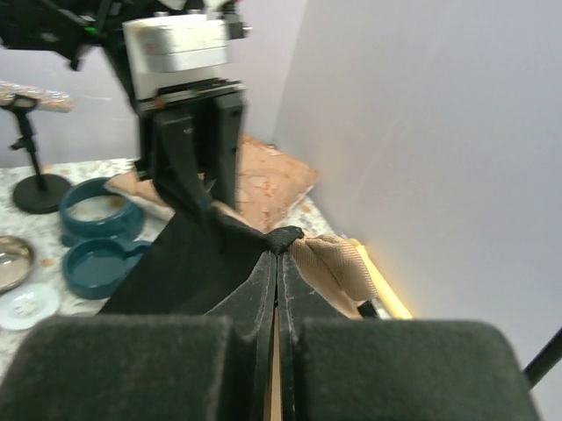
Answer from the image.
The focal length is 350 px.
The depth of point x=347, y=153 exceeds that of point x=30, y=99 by 22 centimetres.
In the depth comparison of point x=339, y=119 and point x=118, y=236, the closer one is point x=118, y=236.
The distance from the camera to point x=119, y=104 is 81 centimetres.
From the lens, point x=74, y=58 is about 27 centimetres away.
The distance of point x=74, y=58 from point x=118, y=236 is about 45 centimetres.
